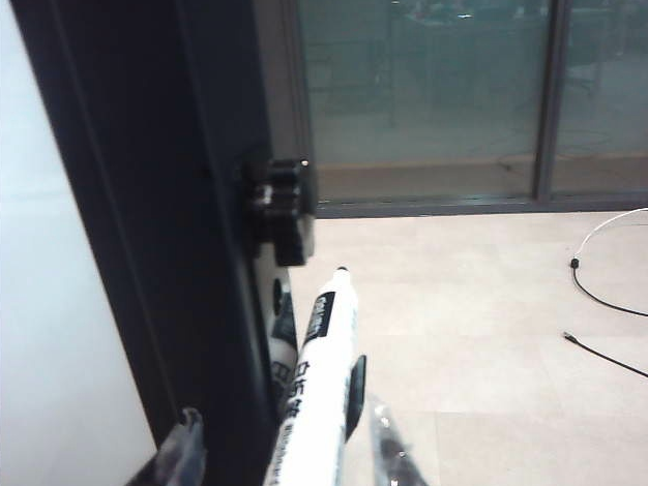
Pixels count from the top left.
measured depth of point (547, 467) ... 3.4 ft.
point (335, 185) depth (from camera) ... 7.2 ft.
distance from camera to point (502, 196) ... 7.2 ft.
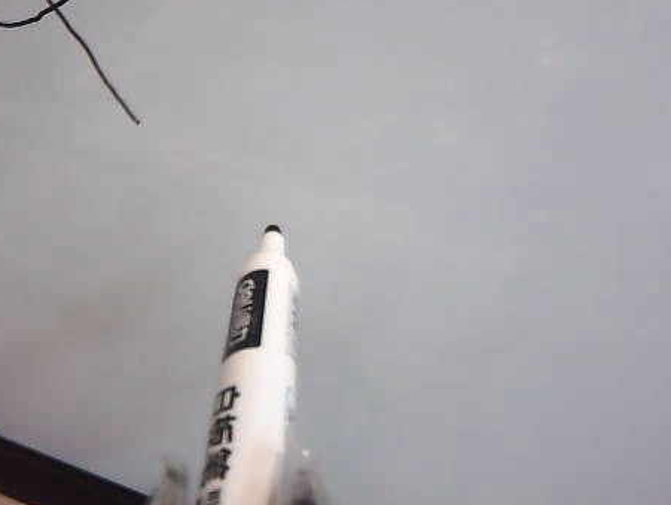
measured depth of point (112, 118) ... 1.1 ft.
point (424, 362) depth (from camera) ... 1.1 ft.
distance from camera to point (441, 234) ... 1.1 ft.
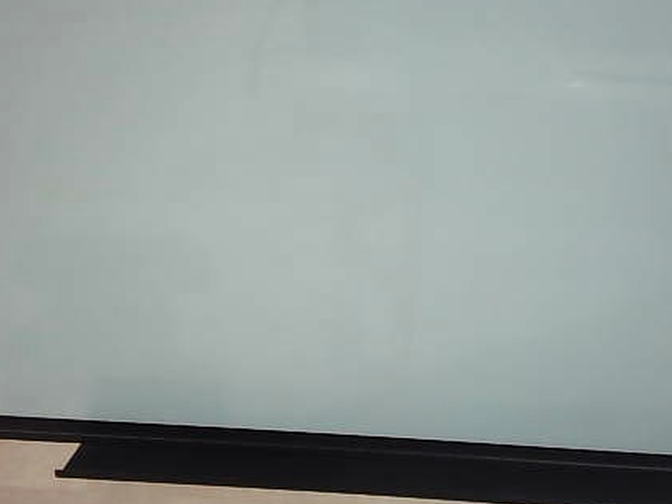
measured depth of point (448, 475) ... 2.0 ft.
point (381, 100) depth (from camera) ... 1.7 ft.
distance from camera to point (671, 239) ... 1.8 ft.
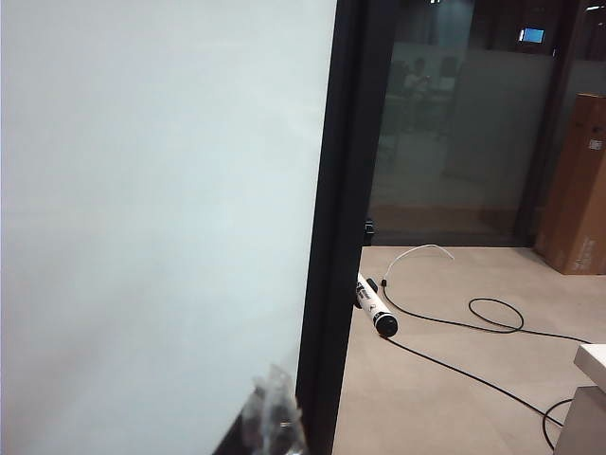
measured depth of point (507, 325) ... 6.5 ft.
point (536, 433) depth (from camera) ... 4.5 ft.
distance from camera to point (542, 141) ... 8.7 ft.
